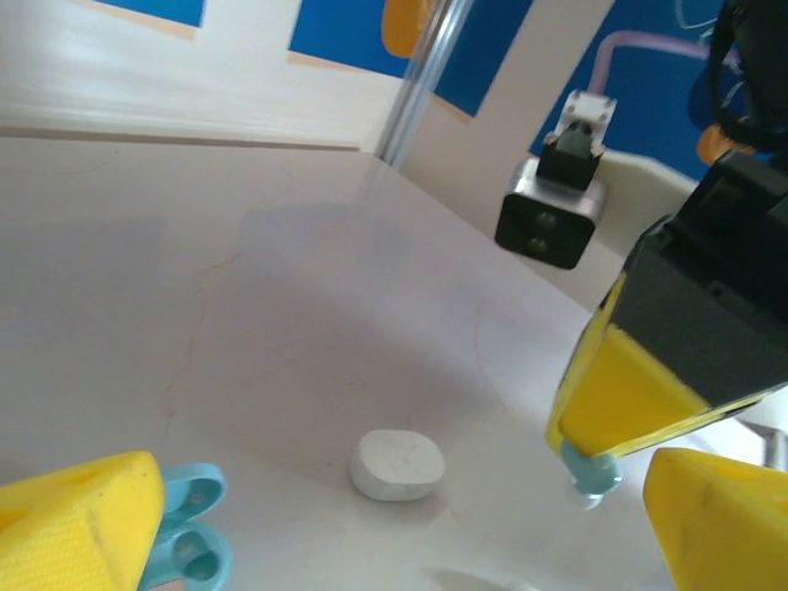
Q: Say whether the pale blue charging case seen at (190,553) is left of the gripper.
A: yes
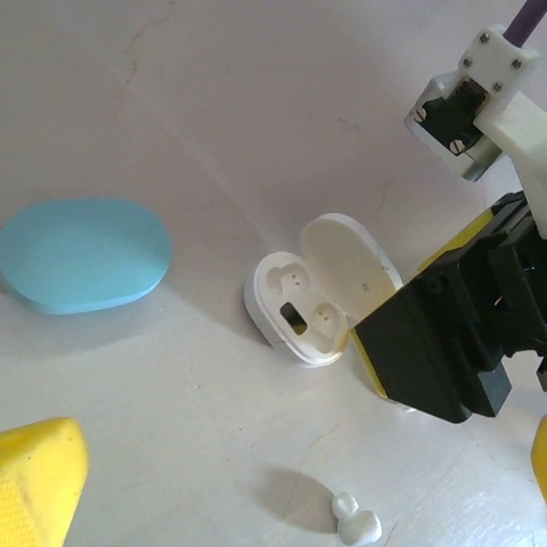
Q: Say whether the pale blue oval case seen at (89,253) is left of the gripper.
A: yes
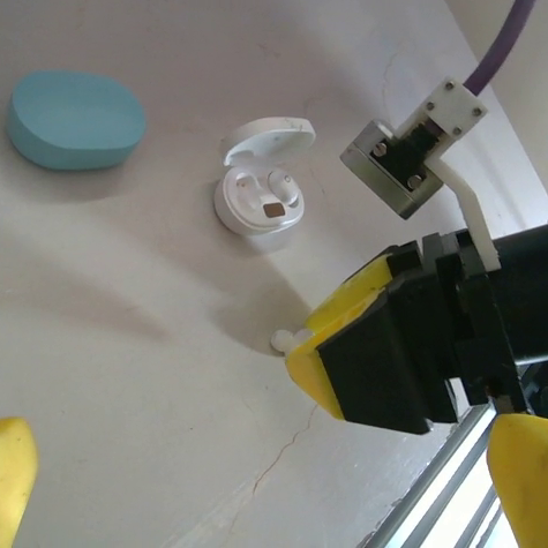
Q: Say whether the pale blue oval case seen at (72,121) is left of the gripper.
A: yes
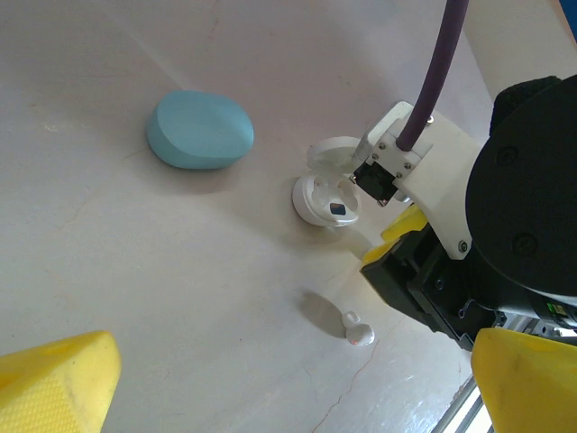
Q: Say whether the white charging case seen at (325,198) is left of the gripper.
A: no
